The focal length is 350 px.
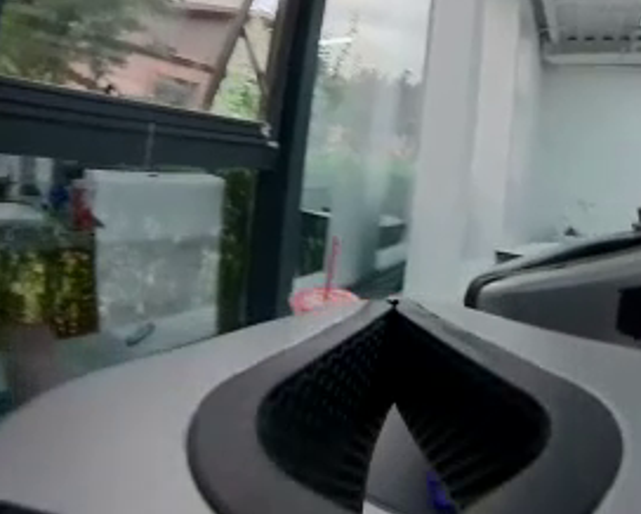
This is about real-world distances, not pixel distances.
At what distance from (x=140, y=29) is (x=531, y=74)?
3.563 meters

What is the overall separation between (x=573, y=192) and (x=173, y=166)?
4.164 metres

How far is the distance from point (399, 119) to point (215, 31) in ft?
3.884

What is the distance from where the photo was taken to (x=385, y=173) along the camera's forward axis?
5.752 ft

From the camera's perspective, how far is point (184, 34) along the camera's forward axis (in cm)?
69.2

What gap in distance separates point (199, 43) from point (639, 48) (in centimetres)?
452.0

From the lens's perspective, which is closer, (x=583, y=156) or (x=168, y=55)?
(x=168, y=55)

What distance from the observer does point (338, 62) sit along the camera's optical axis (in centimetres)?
122.4

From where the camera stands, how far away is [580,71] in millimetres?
2974

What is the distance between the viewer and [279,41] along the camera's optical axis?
83.3 cm

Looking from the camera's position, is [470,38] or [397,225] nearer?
[470,38]

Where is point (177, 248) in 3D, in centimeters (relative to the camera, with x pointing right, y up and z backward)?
(-44.2, 1.1, -112.9)

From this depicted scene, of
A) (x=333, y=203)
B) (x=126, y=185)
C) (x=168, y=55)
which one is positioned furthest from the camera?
(x=333, y=203)

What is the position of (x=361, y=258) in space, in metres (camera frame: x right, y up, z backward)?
(0.203, -0.010, -1.814)

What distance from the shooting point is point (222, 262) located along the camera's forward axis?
1151 millimetres

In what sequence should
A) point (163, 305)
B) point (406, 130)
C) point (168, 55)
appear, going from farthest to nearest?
point (406, 130) > point (163, 305) > point (168, 55)

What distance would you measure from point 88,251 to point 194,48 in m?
0.747

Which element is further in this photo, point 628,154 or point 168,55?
point 628,154

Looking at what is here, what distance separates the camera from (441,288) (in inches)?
64.21

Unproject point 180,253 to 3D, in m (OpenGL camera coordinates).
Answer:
(-0.436, -0.003, -1.137)

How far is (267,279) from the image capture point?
3.418 feet

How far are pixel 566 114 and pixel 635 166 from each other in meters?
1.006

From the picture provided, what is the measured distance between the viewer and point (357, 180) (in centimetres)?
158.4
